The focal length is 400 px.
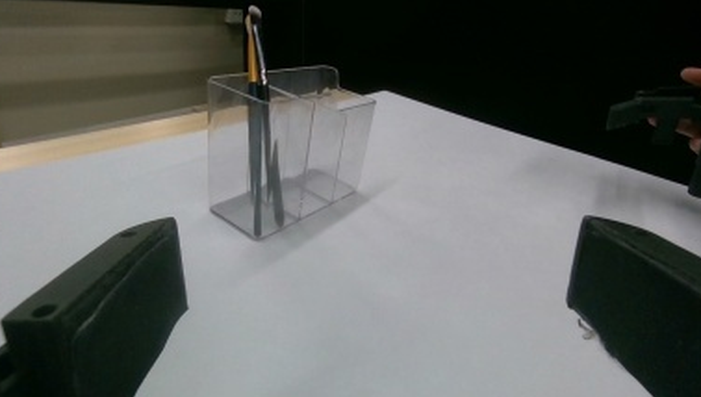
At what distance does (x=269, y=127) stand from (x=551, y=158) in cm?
43.6

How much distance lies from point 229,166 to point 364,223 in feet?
0.386

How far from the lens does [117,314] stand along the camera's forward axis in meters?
0.064

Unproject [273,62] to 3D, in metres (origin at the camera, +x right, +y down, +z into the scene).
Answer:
(-0.292, -0.513, 1.513)

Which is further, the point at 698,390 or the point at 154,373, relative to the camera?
the point at 154,373

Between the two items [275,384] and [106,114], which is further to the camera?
[106,114]

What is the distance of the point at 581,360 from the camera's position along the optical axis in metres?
0.237

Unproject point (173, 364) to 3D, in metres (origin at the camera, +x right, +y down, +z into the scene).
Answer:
(-0.085, 0.079, 0.187)

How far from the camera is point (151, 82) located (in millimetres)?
1569

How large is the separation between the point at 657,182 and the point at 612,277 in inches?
22.11

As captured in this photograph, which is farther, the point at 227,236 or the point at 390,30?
the point at 390,30

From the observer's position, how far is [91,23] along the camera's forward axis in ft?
4.306

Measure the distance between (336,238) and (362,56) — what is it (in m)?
1.240

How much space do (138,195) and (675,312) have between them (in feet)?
1.072

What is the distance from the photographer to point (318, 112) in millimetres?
275

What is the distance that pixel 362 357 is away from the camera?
0.692 feet

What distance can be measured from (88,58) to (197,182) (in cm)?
134.4

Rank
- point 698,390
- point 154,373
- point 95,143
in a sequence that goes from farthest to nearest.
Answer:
point 95,143 > point 154,373 > point 698,390

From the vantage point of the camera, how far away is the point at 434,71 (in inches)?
50.39

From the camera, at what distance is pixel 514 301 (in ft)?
0.901

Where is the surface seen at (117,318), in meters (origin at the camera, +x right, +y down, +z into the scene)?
(-0.038, 0.020, 0.064)

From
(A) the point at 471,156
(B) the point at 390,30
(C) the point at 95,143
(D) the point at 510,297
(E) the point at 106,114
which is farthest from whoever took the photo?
(E) the point at 106,114

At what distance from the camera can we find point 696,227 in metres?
0.426
